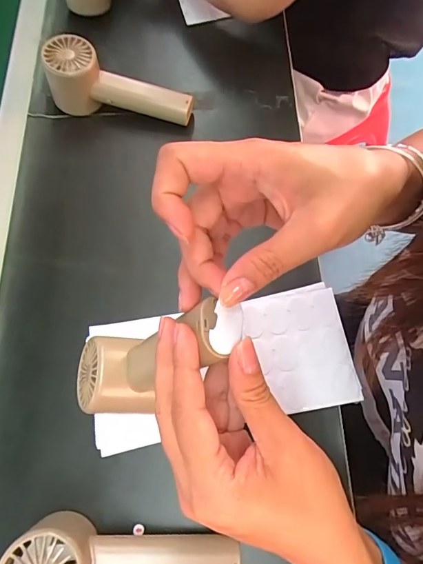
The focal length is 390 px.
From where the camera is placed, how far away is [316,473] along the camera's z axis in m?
0.184

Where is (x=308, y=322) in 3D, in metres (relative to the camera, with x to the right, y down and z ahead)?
(0.086, 0.036, 0.349)

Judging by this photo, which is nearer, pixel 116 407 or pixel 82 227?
pixel 116 407

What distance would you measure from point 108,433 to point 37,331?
0.117m

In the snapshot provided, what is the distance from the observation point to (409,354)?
25.6 centimetres

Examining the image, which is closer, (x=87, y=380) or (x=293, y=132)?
(x=87, y=380)

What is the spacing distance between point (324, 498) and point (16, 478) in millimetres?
255

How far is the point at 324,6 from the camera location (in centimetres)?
45.9

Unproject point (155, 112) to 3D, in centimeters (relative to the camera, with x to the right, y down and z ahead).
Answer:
(-6.1, -18.5, 42.9)

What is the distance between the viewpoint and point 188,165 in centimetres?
18.0

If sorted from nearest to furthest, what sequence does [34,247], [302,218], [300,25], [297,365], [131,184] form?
[302,218], [297,365], [34,247], [131,184], [300,25]

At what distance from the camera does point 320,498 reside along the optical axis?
0.600 ft

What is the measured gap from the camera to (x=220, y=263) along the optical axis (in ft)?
0.786

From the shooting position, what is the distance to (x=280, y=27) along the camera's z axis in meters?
0.444

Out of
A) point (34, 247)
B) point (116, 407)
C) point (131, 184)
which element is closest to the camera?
point (116, 407)

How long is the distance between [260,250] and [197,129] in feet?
1.010

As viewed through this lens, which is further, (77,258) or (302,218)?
(77,258)

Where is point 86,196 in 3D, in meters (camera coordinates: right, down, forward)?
(-0.131, -0.089, 0.412)

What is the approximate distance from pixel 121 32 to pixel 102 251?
292mm

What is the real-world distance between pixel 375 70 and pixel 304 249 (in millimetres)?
609

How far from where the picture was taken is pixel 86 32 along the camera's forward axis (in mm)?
489

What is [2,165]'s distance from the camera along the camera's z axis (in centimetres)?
43.7

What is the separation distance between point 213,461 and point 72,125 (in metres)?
0.399
